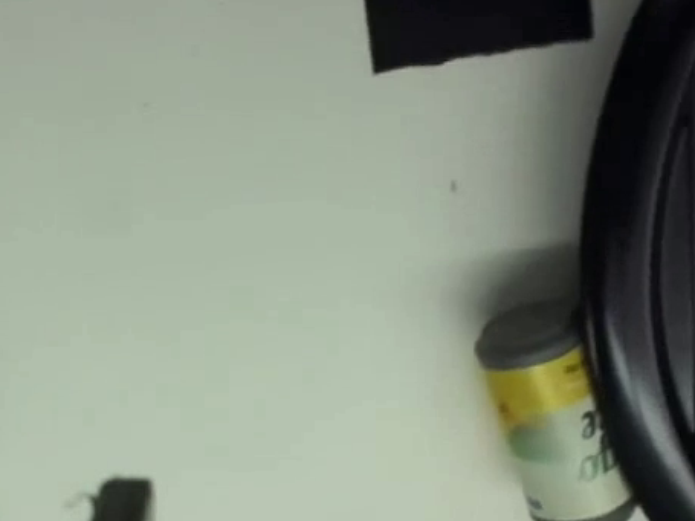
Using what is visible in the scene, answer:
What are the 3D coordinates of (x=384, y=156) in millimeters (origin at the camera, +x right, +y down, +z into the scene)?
(8, -25, 275)

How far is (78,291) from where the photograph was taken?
28.1 centimetres

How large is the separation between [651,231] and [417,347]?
6.5cm

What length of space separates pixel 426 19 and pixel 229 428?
0.113 meters

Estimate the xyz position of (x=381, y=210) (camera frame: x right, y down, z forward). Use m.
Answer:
(0.008, -0.012, 0.279)

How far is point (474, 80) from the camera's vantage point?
27.2 cm

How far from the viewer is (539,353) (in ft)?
0.865

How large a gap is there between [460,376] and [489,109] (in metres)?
0.068

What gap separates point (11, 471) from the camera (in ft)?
0.962

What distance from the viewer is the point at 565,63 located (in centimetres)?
27.1

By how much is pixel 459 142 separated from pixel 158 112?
72 mm

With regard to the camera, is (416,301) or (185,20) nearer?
(185,20)

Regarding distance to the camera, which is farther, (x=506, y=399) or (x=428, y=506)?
(x=428, y=506)

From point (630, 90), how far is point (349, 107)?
0.063 metres

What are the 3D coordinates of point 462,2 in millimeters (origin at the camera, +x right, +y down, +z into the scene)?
(25, -58, 267)

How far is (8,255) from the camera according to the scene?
277mm

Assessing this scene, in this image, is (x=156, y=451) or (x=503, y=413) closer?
(x=503, y=413)

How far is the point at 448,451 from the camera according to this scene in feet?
0.974

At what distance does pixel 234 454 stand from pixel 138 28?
0.111 metres

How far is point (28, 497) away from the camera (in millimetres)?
295

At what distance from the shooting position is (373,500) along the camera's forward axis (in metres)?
0.300
